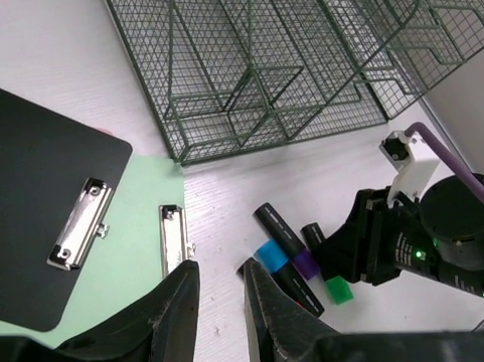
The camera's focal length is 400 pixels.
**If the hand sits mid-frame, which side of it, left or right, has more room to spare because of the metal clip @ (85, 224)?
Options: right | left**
right

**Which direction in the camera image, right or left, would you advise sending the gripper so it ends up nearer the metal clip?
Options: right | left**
left

